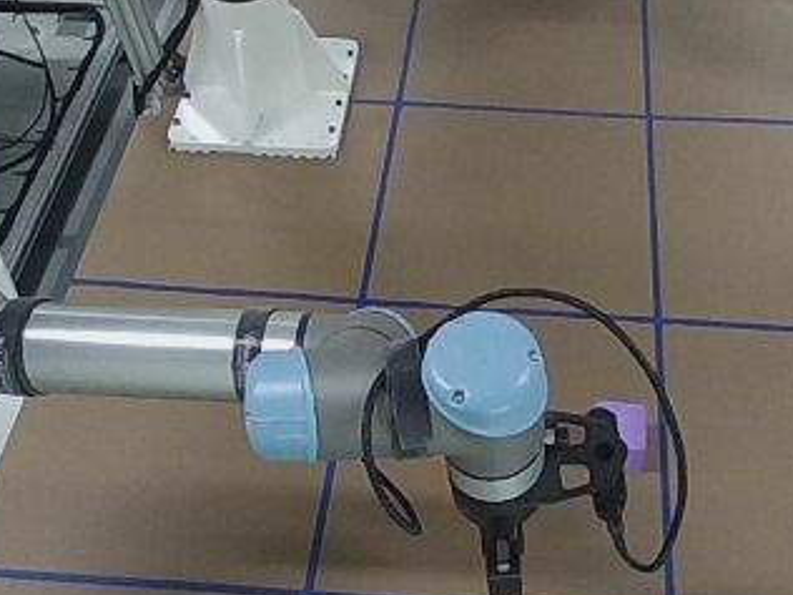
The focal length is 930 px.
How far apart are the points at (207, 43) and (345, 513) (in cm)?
75.7
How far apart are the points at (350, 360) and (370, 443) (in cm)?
5.5
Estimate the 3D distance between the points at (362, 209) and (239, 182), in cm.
19.3
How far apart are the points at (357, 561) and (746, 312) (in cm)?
60.3
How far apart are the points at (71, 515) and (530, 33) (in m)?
1.039
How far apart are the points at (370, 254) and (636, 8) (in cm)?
70.7
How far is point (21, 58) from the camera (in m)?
2.599
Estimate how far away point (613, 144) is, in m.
1.429
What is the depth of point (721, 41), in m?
1.572
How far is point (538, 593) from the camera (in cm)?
102.0
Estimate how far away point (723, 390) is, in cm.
117.1
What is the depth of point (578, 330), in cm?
122.3
